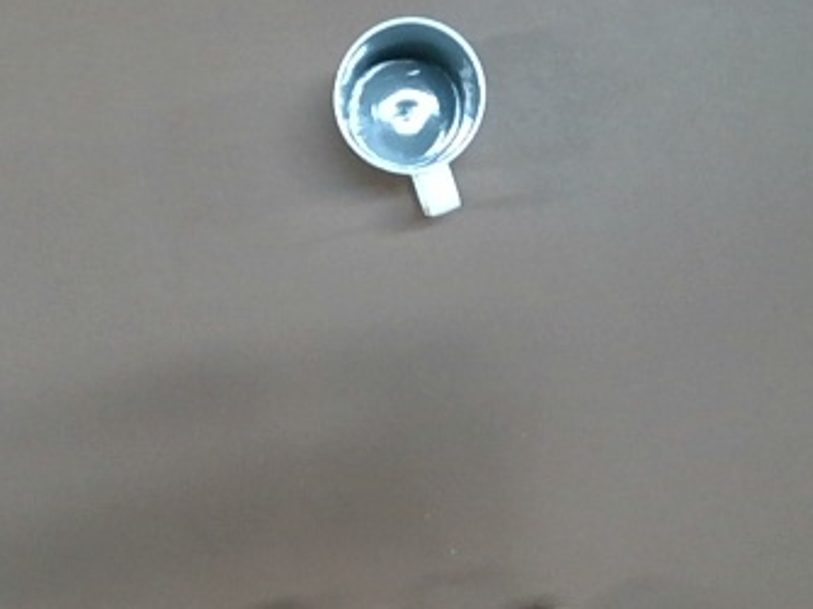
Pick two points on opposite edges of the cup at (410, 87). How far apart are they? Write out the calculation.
Real size ≈ 8.6 cm
Opposite edges: (390, 170), (428, 20)
Size in pixels = sqrt((428 - 390)^2 + (170 - 20)^2) = 155 px
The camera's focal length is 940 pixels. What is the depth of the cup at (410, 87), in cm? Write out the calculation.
Distance = focal length * real size / size in pixels = 940 * 8.6 / 155 = 52.2 cm
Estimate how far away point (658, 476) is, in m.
0.631
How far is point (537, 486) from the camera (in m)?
0.639
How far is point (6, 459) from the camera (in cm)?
66.5
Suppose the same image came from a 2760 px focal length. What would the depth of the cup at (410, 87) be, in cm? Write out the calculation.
Distance = focal length * real size / size in pixels = 2760 * 8.6 / 155 = 153.1 cm
